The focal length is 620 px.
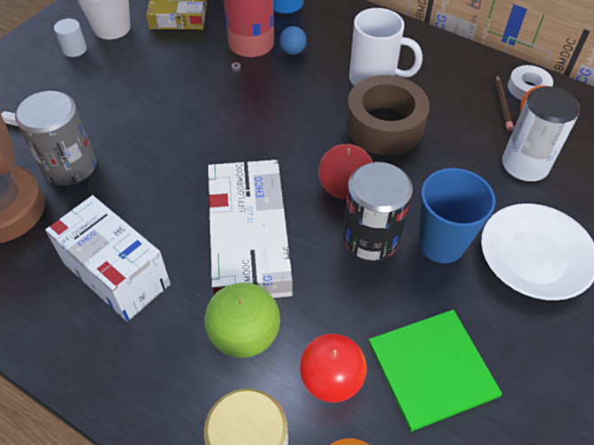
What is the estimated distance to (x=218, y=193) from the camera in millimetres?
792

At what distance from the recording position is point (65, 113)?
2.545ft

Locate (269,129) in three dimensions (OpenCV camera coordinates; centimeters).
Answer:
(-4.1, -13.8, 91.4)

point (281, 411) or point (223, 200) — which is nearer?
point (281, 411)

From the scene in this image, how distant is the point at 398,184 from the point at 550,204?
0.849 ft

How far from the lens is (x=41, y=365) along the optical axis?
2.288 feet

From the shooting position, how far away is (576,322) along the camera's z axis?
28.80 inches

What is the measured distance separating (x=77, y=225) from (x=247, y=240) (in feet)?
0.648

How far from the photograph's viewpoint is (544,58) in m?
1.105

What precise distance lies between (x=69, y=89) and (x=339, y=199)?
462 millimetres

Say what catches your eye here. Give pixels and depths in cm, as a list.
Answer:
- box (248, 227): 76.2 cm
- pencil (504, 104): 93.4 cm
- can (56, 137): 77.4 cm

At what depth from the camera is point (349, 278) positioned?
2.511 ft

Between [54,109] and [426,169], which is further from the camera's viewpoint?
[426,169]

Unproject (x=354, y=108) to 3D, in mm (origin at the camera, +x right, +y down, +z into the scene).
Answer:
(81, -162, 873)

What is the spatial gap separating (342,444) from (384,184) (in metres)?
0.288

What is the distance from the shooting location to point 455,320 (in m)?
0.723

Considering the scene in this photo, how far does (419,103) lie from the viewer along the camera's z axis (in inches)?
34.60

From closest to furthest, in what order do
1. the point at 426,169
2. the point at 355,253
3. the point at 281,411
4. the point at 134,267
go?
the point at 281,411 → the point at 134,267 → the point at 355,253 → the point at 426,169
